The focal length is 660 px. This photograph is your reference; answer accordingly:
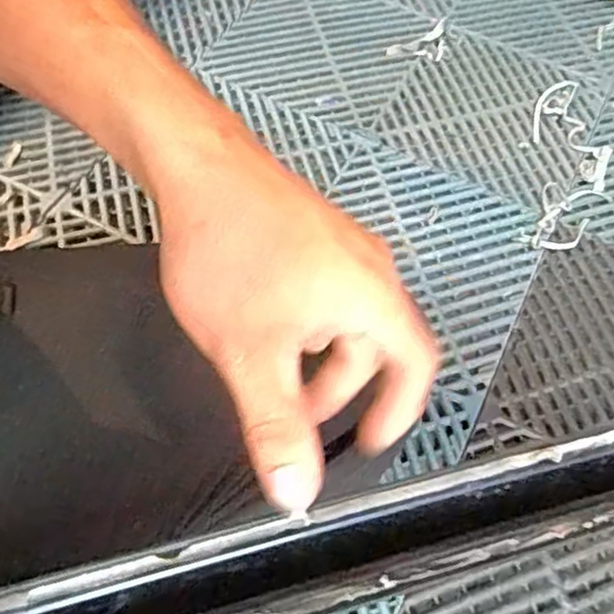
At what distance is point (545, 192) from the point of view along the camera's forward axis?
59.7 centimetres

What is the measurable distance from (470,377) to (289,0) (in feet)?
1.590

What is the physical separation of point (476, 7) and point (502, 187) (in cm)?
26.5

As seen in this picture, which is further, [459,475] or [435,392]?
[435,392]

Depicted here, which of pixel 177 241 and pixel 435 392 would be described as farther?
pixel 435 392

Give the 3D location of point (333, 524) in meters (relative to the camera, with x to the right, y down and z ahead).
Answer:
(0.011, 0.082, 0.265)

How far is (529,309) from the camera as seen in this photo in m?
0.548

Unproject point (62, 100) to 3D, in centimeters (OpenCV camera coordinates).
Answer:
(-9.6, -8.3, 26.9)

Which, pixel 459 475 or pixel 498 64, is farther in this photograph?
pixel 498 64

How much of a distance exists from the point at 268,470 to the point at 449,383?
11.85 inches

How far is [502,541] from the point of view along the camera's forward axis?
0.246 metres

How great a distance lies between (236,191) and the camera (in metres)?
0.235

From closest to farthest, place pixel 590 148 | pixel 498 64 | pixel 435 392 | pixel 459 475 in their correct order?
pixel 459 475, pixel 435 392, pixel 590 148, pixel 498 64

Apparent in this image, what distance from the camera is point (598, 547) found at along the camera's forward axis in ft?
1.521

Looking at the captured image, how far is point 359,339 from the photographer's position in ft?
0.927

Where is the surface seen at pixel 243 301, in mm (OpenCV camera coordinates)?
(-21, -2, 235)

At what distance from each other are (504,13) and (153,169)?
2.063 ft

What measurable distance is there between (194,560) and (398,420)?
92mm

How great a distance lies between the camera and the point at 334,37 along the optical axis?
69.8 centimetres

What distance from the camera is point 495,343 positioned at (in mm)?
532

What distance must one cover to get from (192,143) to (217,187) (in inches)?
0.73

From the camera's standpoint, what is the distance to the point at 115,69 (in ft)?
0.818

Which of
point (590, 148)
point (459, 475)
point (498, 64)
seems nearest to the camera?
point (459, 475)
